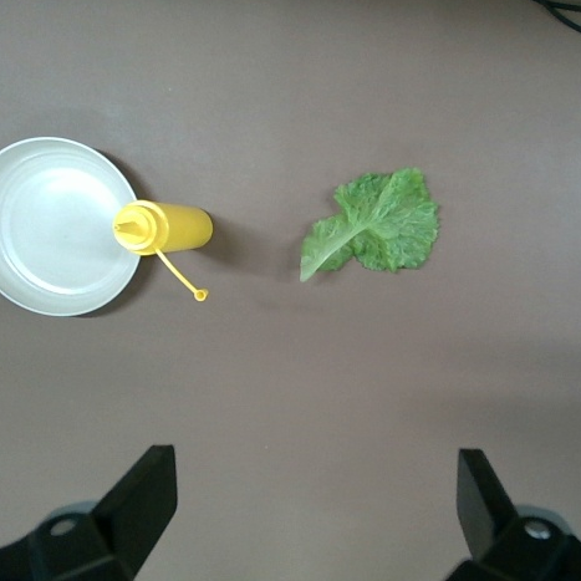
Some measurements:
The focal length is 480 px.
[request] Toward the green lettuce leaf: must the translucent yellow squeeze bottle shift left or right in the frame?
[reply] Right
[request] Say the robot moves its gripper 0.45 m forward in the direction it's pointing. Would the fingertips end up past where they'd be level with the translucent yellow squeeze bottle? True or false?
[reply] True
